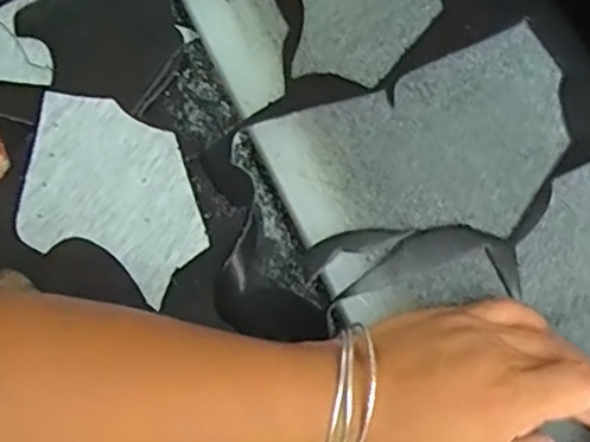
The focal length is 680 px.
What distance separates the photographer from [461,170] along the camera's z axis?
397 millimetres

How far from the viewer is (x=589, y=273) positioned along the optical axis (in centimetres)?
37.8

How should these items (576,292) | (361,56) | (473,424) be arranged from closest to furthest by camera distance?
1. (473,424)
2. (576,292)
3. (361,56)

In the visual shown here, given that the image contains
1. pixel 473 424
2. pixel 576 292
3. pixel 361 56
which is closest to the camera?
pixel 473 424

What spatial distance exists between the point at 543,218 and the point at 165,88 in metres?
0.250

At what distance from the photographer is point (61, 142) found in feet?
1.386

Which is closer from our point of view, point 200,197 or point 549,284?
point 549,284

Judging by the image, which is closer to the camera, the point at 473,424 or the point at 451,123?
the point at 473,424

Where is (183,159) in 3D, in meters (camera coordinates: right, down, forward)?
(-0.069, -0.039, 0.430)

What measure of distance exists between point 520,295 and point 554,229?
4.4cm

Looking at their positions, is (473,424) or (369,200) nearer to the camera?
(473,424)

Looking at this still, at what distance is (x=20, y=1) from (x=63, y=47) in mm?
40

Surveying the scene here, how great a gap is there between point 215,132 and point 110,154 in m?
0.066

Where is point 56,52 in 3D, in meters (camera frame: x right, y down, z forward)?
(-0.153, -0.109, 0.442)

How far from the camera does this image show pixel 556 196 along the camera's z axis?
1.271 feet

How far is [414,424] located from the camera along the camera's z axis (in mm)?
310

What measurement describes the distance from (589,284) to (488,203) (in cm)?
7.1

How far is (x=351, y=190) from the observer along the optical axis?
39.3cm

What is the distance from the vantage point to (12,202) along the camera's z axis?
39.4 cm

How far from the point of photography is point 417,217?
0.390 m

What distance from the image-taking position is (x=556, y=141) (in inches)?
15.68

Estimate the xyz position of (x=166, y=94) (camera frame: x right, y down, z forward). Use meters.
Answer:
(-0.084, -0.084, 0.447)

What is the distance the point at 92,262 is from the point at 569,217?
275mm
